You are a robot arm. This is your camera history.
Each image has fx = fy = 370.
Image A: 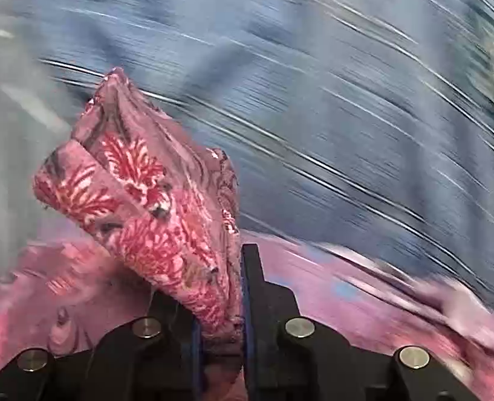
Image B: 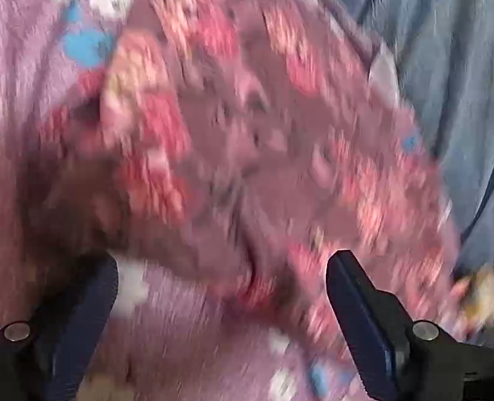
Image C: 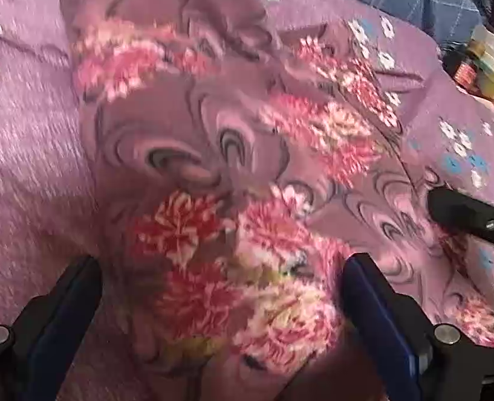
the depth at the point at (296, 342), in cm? 9.6 centimetres or so.
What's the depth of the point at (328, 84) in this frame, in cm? It's roughly 19.6 centimetres from the lens.
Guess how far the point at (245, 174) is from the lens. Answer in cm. The point at (245, 174) sits about 12.4 centimetres away.
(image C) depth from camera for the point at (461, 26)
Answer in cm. Close to 50.5 centimetres.
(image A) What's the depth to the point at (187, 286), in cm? 9.4 centimetres, roughly.
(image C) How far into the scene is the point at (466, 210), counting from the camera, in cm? Estimated at 16.9 centimetres.
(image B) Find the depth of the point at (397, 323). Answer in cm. About 8.3 centimetres from the camera.
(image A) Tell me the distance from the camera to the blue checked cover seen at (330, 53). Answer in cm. Approximately 34.6 centimetres.
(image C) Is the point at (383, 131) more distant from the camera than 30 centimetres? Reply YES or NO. NO
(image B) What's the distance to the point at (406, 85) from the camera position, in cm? Estimated at 43.4 centimetres.
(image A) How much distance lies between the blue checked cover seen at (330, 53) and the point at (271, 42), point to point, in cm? Around 6.2 centimetres.
